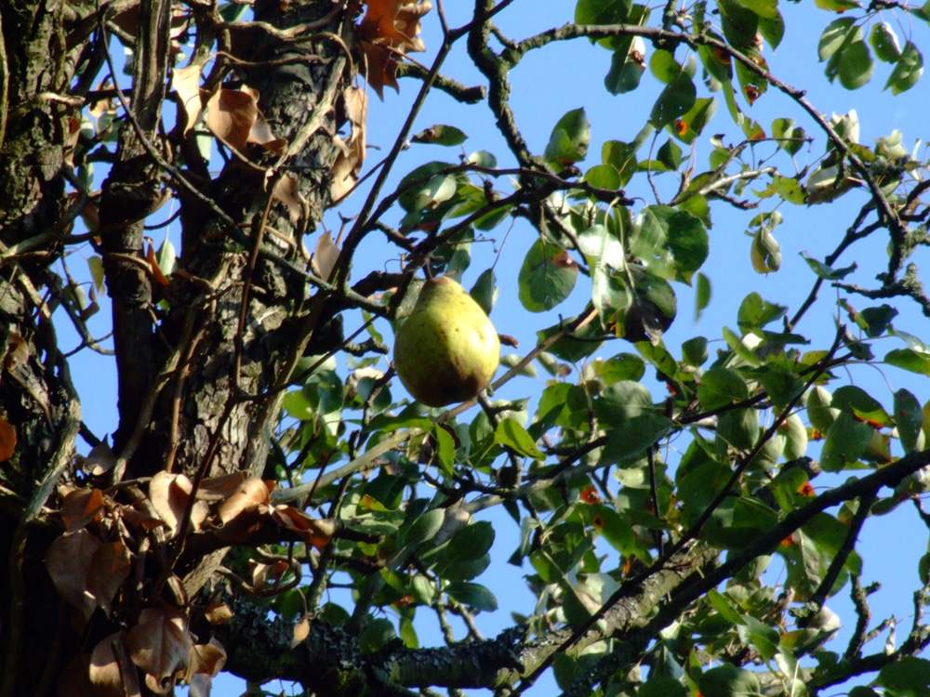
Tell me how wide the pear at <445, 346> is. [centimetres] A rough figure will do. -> ~7 cm
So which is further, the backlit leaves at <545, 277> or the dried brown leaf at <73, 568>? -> The backlit leaves
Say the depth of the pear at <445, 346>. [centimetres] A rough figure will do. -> ~82 cm
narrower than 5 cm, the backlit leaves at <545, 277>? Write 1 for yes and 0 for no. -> 1
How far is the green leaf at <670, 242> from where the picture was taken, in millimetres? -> ~803 mm
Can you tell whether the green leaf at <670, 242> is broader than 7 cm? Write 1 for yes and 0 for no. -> 0
